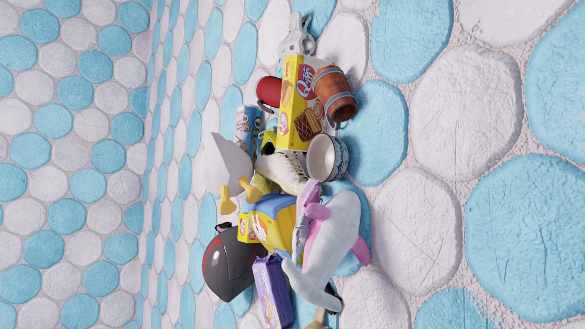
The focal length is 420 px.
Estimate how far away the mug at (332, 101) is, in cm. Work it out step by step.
Opposite edges: (321, 68), (346, 121)
Real size ≈ 13.5 cm
Size in the image = √((346 − 321)² + (121 − 68)²) = 59 px
Distance from the camera = focal length × real size ÷ size in the image = 420 × 13.5 ÷ 59 = 96.1 cm
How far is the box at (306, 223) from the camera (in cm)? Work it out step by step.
Opposite edges: (317, 179), (293, 262)
Real size ≈ 19.4 cm
Size in the image = √((317 − 293)² + (262 − 179)²) = 86 px
Distance from the camera = focal length × real size ÷ size in the image = 420 × 19.4 ÷ 86 = 94.7 cm
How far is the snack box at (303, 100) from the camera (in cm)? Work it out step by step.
Opposite edges: (308, 56), (297, 150)
Real size ≈ 23.5 cm
Size in the image = √((308 − 297)² + (150 − 56)²) = 95 px
Distance from the camera = focal length × real size ÷ size in the image = 420 × 23.5 ÷ 95 = 103.9 cm
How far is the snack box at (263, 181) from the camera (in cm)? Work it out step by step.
Opposite edges: (260, 132), (271, 193)
Real size ≈ 18.1 cm
Size in the image = √((271 − 260)² + (193 − 132)²) = 62 px
Distance from the camera = focal length × real size ÷ size in the image = 420 × 18.1 ÷ 62 = 122.6 cm
